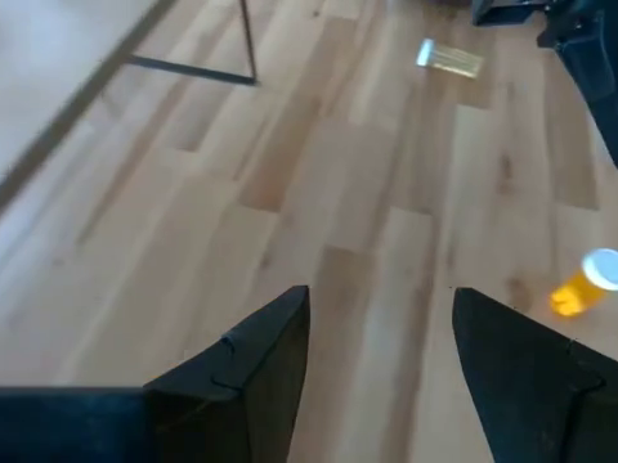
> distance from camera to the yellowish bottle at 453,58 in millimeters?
425
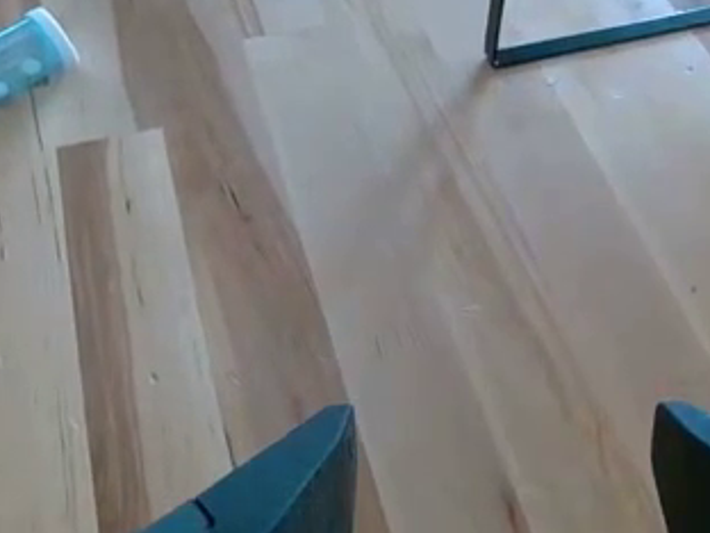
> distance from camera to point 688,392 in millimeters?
254
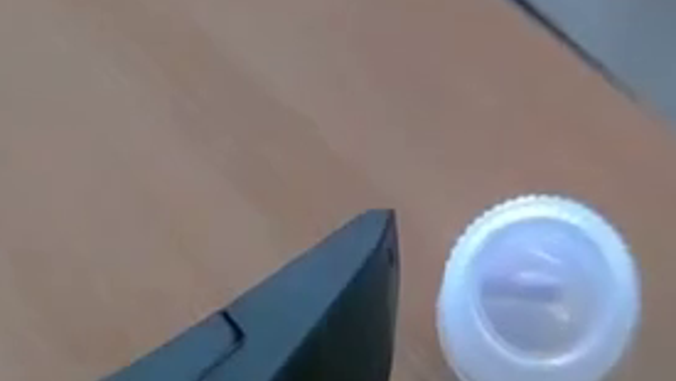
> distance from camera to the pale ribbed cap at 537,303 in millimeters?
129
